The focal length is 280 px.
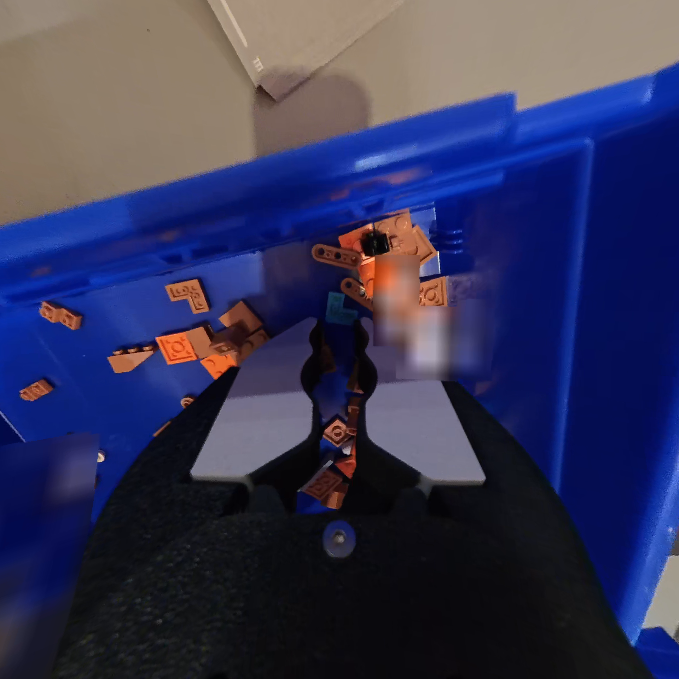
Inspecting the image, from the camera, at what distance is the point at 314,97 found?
116 mm

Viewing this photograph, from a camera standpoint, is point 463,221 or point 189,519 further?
point 463,221

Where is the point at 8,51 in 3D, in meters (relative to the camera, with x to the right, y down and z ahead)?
(-0.125, -0.109, 0.108)

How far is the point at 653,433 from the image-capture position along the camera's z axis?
6.0 cm

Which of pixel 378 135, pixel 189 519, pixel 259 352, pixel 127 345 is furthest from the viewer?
pixel 127 345

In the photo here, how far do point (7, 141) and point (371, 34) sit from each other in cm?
15.4

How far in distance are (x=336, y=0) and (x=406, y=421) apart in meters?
0.148

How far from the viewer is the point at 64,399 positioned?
16.4cm

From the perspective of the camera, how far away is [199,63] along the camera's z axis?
0.111 m

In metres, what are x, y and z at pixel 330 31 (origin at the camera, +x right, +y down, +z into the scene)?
(-0.003, -0.115, 0.106)

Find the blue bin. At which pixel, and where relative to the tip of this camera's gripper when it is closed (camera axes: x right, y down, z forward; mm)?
(606, 330), offset (60, 6, -81)

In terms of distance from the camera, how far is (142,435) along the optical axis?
175 mm

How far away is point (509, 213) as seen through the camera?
0.083 metres

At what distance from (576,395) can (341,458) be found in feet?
0.454

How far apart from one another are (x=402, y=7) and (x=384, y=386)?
0.457 ft

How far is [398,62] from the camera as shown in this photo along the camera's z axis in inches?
4.41

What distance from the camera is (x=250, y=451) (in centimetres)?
6.8

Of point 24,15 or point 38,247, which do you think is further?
point 24,15
